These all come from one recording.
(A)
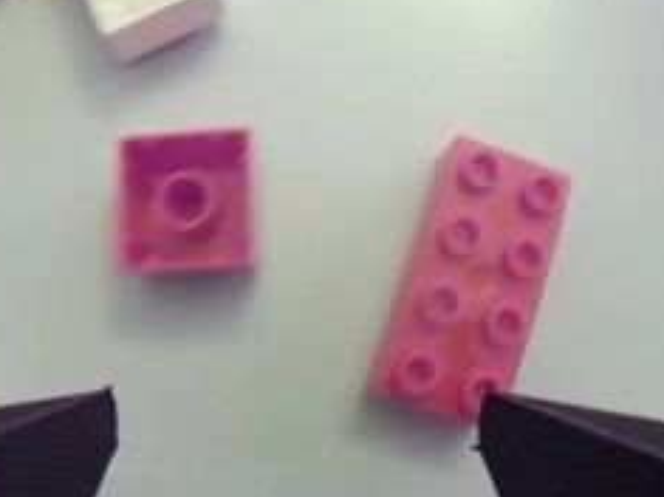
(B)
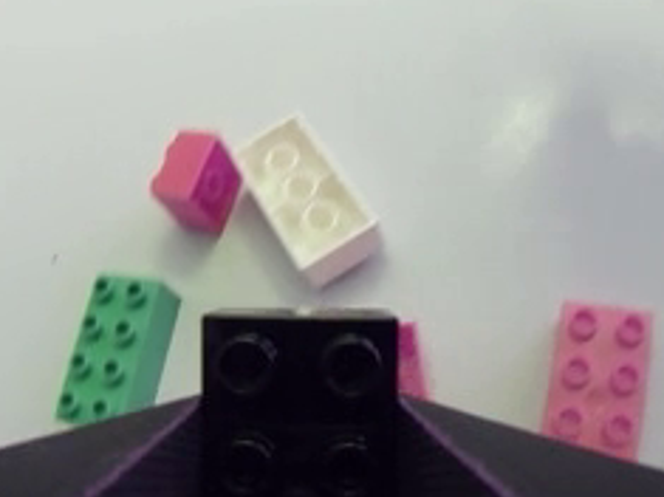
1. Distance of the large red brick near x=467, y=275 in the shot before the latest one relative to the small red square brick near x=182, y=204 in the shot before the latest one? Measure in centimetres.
7 cm
